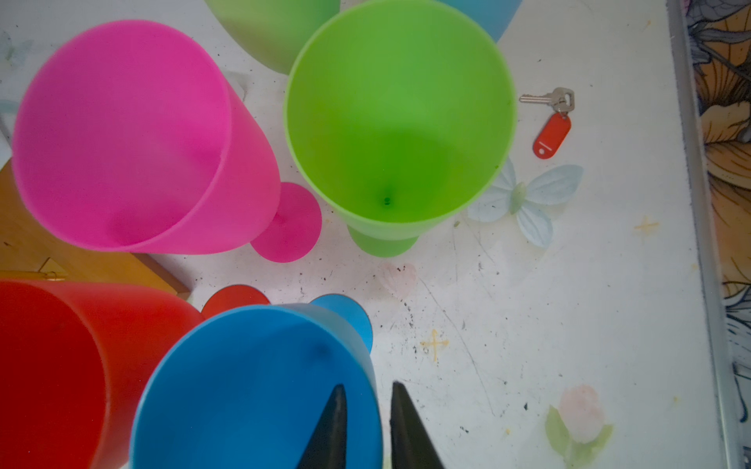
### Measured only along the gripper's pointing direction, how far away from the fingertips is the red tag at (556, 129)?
0.218 m

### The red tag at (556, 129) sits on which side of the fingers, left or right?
right

